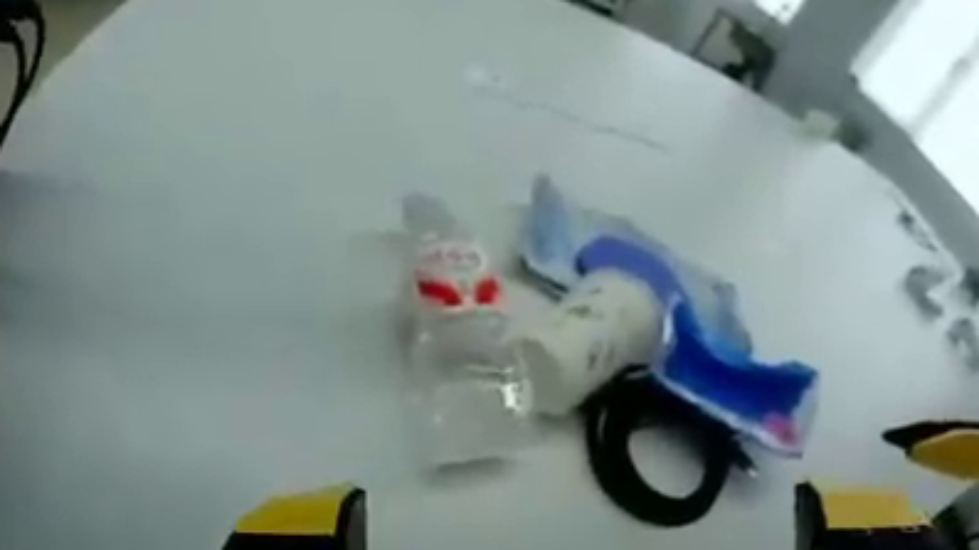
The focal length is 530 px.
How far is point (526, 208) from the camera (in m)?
0.453
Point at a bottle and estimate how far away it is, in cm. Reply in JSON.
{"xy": [467, 366], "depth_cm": 26.5}
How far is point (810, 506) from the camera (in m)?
0.089
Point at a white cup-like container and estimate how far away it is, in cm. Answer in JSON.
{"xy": [602, 329], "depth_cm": 29.8}
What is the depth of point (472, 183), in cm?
43.8
